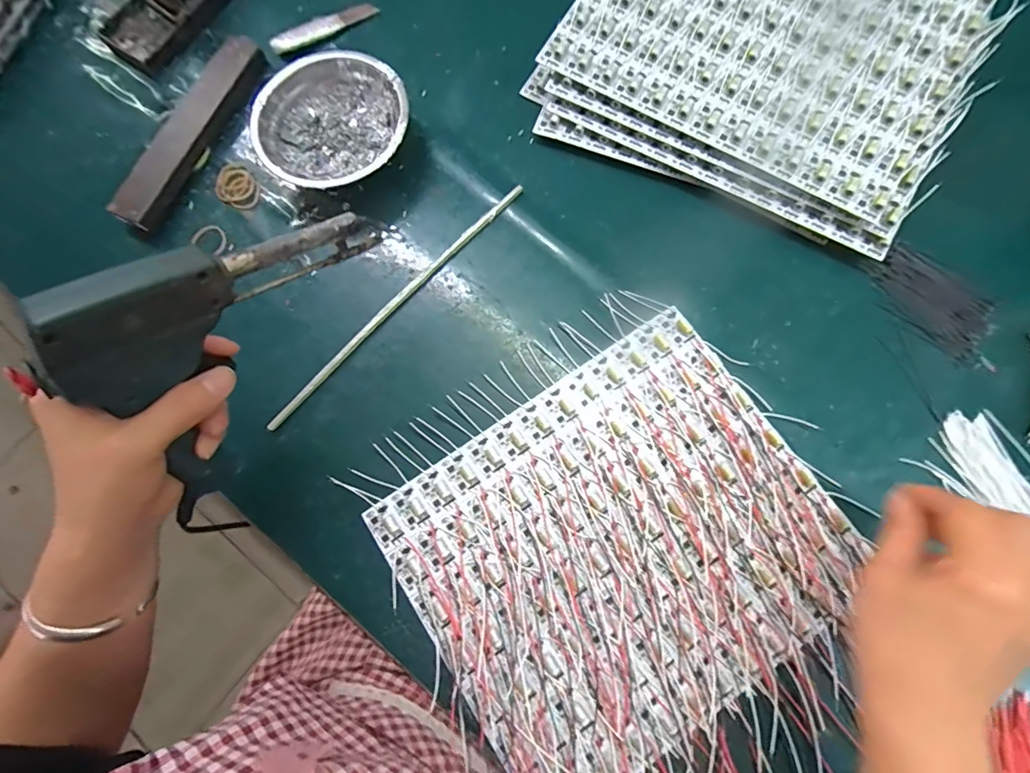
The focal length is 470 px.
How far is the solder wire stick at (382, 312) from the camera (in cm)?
38.6
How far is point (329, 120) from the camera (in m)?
0.374
